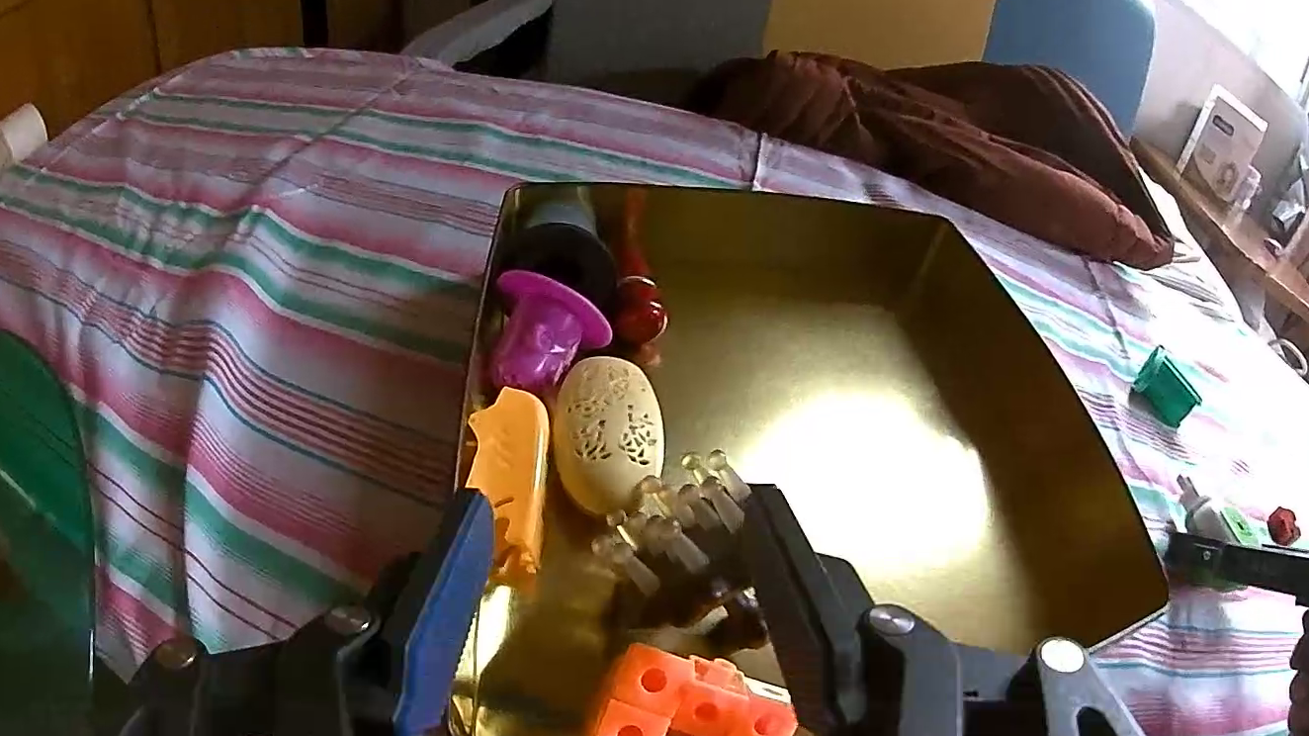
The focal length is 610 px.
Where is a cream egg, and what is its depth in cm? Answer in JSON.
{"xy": [612, 431], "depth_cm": 22.2}
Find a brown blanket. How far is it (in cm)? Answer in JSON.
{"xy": [948, 135], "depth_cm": 48.9}
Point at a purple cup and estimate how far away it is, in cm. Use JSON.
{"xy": [548, 332], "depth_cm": 25.4}
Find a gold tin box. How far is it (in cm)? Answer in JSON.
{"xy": [1067, 441], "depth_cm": 23.8}
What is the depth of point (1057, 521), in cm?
23.7
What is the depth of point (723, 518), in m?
0.157
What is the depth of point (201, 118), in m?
0.475
